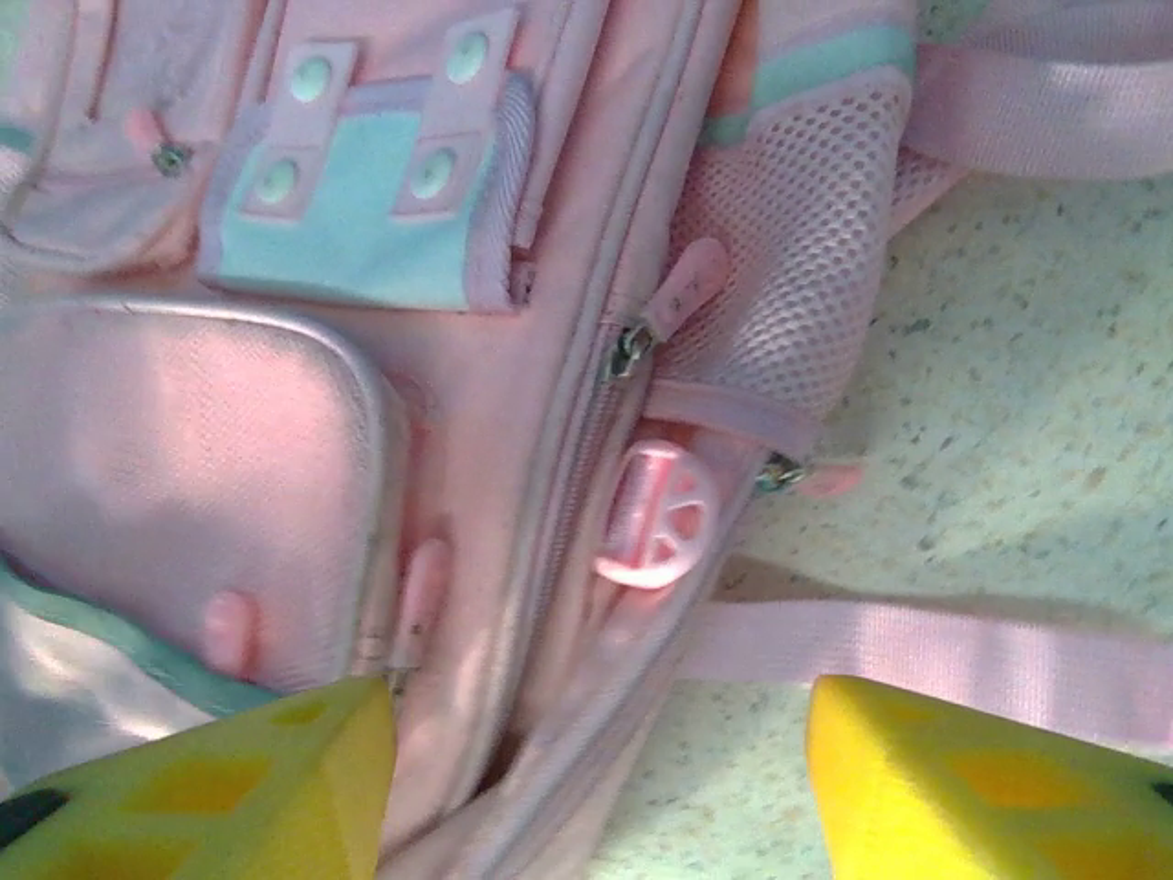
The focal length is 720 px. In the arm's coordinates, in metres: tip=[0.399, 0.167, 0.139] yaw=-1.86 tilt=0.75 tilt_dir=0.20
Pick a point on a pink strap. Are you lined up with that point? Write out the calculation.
Pink strap: pixel (917, 642)
Spot straight below the gripper: (775, 639)
Offset right in the picture ≈ 0.038 m
Offset up in the picture ≈ 0.000 m
Picture right, in the arm's axes = (cos(yaw), sin(yaw)) = (cos(-1.86), sin(-1.86)) = (-0.285, -0.958)
Picture up, in the arm's axes = (-sin(yaw), cos(yaw)) = (0.958, -0.285)
Move = offset right × picture right + offset up × picture up = 0.038 × (-0.285, -0.958) + 0.000 × (0.958, -0.285) = (-0.011, -0.036) m
Goal = tip + move = (0.399, 0.167) + (-0.011, -0.036) = (0.388, 0.131) m
Length of the move = √((-0.011)² + (-0.036)²) = 0.038 m
Lined up (within 0.02 m)? 0.038 ≥ 0.02, so no
